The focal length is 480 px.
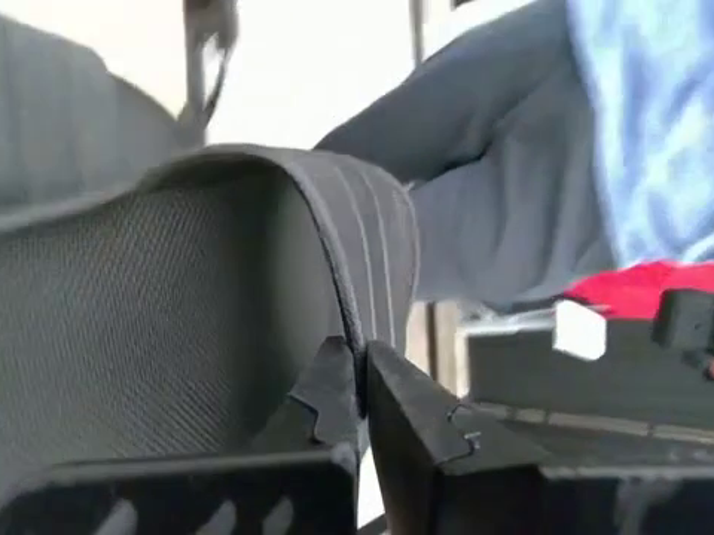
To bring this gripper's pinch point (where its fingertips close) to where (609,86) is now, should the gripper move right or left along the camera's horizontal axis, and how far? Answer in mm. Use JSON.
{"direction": "right", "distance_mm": 280}

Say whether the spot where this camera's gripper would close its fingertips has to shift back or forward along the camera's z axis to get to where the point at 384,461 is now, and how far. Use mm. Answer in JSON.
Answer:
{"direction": "back", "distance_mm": 21}

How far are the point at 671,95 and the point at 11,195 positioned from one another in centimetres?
61.9

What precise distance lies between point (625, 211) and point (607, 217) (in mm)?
20

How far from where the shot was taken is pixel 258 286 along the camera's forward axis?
0.511 feet

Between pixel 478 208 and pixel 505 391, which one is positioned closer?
pixel 478 208

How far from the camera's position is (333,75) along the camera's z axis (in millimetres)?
1692

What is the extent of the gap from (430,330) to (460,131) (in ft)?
4.545

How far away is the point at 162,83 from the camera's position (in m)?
0.295

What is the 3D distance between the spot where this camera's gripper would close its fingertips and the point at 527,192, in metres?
0.578

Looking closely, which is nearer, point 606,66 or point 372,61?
point 606,66

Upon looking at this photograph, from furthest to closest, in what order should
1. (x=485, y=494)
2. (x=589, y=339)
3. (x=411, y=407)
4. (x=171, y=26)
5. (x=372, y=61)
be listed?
(x=372, y=61)
(x=589, y=339)
(x=171, y=26)
(x=411, y=407)
(x=485, y=494)

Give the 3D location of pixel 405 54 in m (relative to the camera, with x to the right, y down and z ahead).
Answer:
(0.202, -0.913, 2.086)

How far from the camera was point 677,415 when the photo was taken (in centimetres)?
182.0

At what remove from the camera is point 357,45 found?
1822 millimetres

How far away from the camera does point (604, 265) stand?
0.657 metres

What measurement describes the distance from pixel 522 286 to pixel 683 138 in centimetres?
25.2

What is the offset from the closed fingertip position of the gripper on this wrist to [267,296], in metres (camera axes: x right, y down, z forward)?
(-0.031, -0.011, 0.046)

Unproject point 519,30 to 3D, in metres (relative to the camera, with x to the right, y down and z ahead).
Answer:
(0.197, -0.289, 0.604)

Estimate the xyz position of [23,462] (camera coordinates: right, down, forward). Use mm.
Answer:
(-113, 67, 153)

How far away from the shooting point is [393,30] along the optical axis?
2.025m

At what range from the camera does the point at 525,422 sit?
208.0cm

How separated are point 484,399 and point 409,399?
224.4 cm

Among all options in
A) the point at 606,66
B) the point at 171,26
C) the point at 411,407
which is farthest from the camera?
the point at 606,66

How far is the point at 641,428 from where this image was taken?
188.4 centimetres

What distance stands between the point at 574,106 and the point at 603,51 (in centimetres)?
6.2
